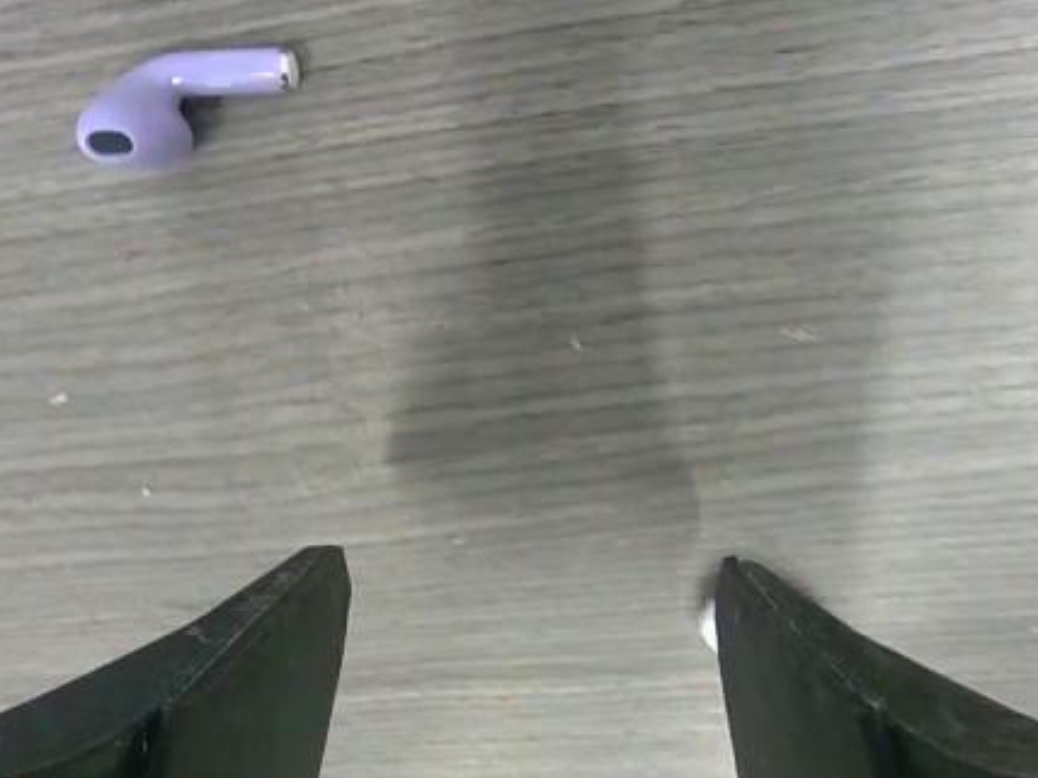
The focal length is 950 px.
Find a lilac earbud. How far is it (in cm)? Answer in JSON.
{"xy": [129, 127], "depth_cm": 13.2}
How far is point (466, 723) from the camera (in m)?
0.188
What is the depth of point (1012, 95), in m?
0.132
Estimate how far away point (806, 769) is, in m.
0.101
